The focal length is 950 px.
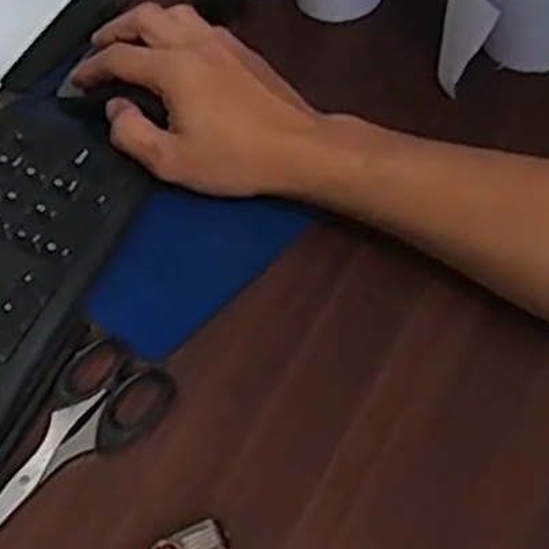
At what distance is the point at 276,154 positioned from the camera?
51.3 cm

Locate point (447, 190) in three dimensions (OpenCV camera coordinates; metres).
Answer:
(0.087, -0.042, 0.478)

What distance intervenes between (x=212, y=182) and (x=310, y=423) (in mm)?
150

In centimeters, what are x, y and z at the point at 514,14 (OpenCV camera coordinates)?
(14.5, -15.8, 57.7)

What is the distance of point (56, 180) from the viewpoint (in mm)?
544

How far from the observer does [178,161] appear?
0.529 meters

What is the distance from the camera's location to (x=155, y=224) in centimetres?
53.7

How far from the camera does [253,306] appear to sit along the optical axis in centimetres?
51.2

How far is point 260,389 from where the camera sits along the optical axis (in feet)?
1.559

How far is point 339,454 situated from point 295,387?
0.042 metres

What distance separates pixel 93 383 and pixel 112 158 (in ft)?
0.448

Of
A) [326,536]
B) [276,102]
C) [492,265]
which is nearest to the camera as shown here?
[326,536]

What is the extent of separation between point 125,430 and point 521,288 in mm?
211

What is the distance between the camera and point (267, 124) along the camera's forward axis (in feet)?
1.717

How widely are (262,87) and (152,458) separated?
0.700 ft

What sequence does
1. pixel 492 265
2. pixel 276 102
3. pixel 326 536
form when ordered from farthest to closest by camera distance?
pixel 276 102 → pixel 492 265 → pixel 326 536

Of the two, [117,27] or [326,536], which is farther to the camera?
[117,27]

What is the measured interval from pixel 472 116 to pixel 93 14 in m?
0.279

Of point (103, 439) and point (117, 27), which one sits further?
point (117, 27)

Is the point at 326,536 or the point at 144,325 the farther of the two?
the point at 144,325

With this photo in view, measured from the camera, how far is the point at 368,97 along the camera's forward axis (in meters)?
0.676

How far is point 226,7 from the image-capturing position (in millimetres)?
663

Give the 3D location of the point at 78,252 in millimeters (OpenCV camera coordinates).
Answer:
(-109, -12, 521)
